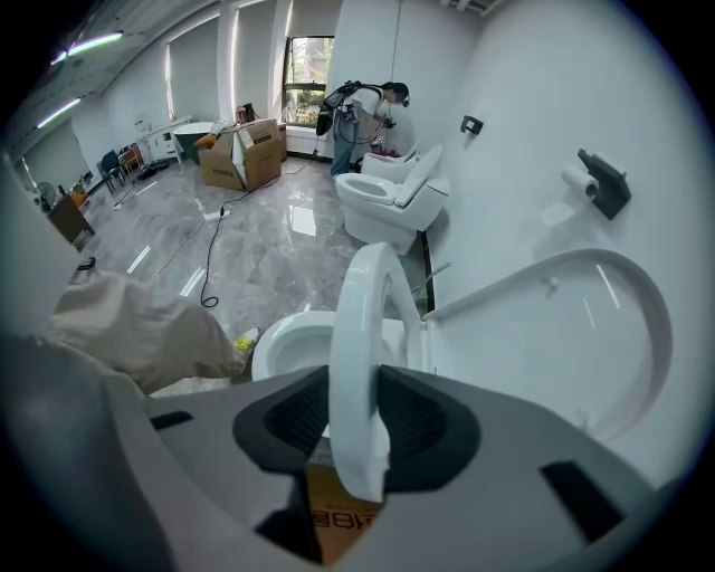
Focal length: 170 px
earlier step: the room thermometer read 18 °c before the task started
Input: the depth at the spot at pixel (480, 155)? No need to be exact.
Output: 0.76 metres
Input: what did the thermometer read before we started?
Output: 18 °c
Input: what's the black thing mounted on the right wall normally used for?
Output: holding toilet paper
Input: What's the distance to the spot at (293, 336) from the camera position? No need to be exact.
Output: 0.49 metres
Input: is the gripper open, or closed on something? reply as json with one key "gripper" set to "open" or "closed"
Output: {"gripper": "closed"}
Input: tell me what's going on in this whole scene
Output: it's a big room with a shiny grey marble-look floor and a row of white toilets along a white wall. someone wearing a cap and a backpack is bent over near the window, and there are cardboard boxes, cables and some furniture further back. up close, the gripper is at a toilet with its lid up.
